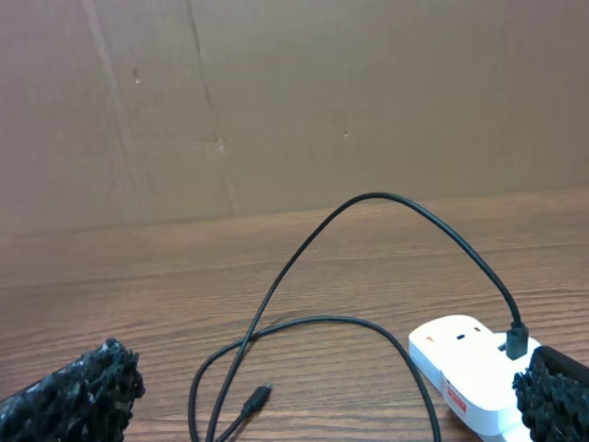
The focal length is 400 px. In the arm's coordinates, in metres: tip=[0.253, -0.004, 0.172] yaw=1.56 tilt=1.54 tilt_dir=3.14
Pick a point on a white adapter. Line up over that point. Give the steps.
White adapter: at (457, 349)
Spot straight below the gripper: below the image
Offset right in the image ~ 0.072 m
Offset up in the image ~ 0.147 m
Image right, in the arm's axes = (cos(yaw), sin(yaw)) = (cos(1.56), sin(1.56)) = (0.011, 1.000)
Image up, in the arm's axes = (-sin(yaw), cos(yaw)) = (-1.000, 0.011)
Move = offset right * image right + offset up * image up = 0.072 * (0.011, 1.000) + 0.147 * (-1.000, 0.011) = (-0.146, 0.074) m
Goal = tip + move = (0.253, -0.004) + (-0.146, 0.074) = (0.107, 0.070) m
Distance to move = sqrt((-0.146)**2 + 0.074**2) = 0.164 m
Lined up to begin with (within 0.02 m)? 0.164 >= 0.02, so no
